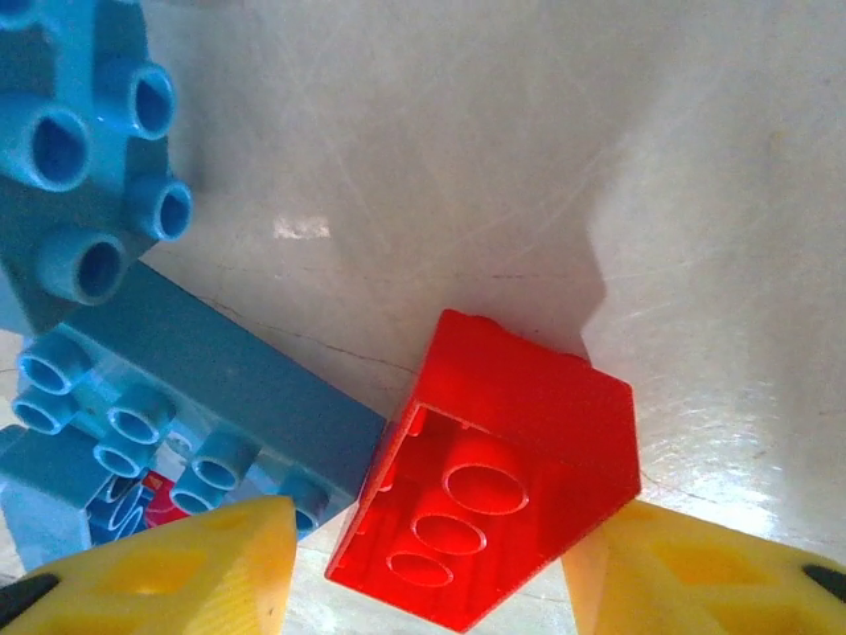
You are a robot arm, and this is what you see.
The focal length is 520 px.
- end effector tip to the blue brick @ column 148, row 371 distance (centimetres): 5.4
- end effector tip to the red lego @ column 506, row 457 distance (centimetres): 2.7
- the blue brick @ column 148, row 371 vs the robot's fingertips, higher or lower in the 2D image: higher
